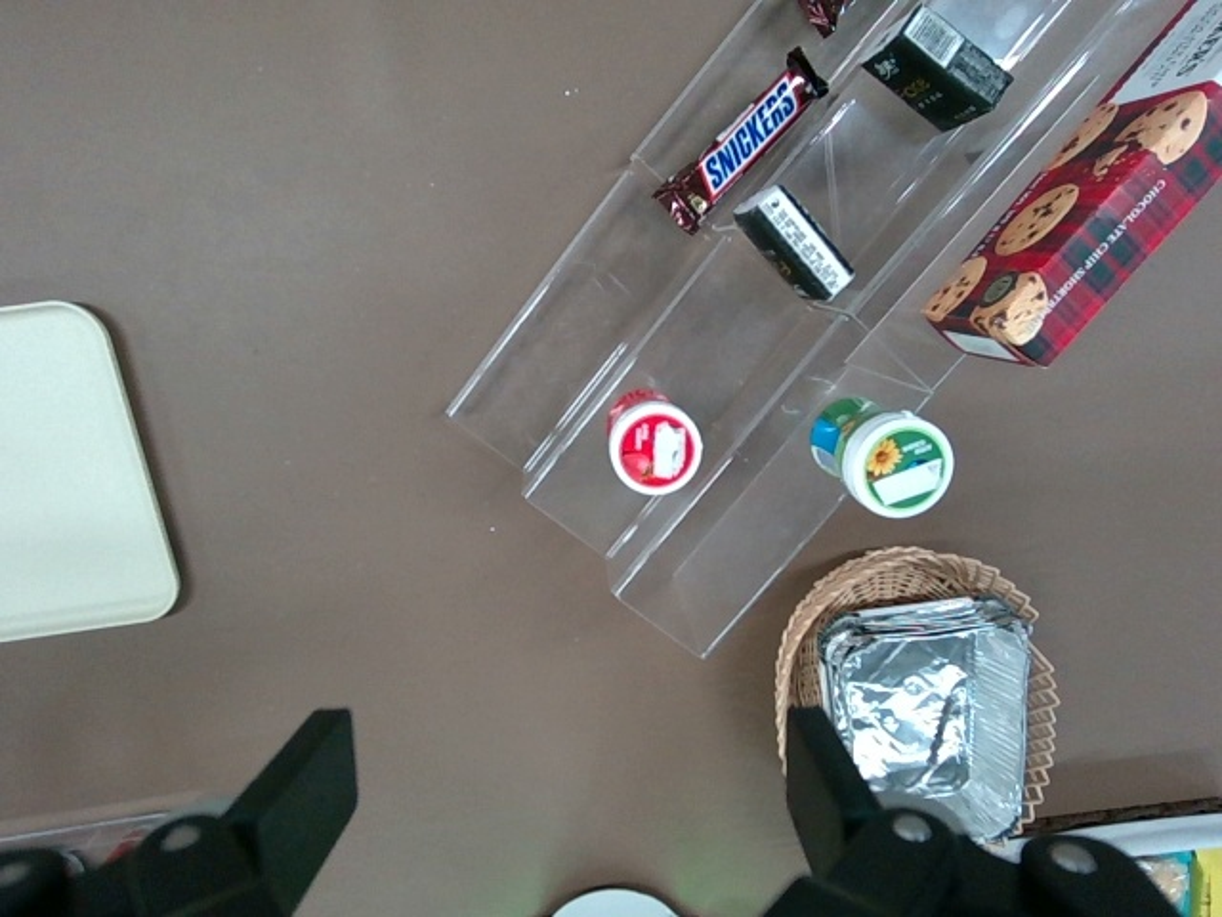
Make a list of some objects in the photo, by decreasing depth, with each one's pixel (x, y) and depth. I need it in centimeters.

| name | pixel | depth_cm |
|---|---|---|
| wicker basket | [904, 575] | 62.5 |
| foil container | [928, 700] | 61.8 |
| clear acrylic display stand | [634, 300] | 58.5 |
| chocolate bar | [694, 190] | 48.8 |
| small black box | [774, 220] | 40.5 |
| white round lid | [655, 449] | 40.0 |
| white round lid | [896, 465] | 37.5 |

